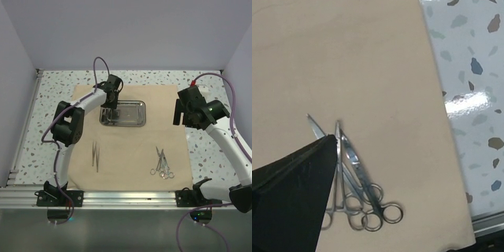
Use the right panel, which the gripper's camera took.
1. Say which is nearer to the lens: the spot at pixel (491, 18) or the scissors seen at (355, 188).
the spot at pixel (491, 18)
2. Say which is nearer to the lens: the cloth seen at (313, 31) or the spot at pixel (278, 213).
the spot at pixel (278, 213)
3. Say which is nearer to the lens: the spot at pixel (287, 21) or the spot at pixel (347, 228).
the spot at pixel (287, 21)
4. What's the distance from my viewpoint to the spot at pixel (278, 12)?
approximately 34.1 cm
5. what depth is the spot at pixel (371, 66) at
approximately 35.2 cm
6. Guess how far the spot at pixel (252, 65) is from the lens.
approximately 35.7 cm
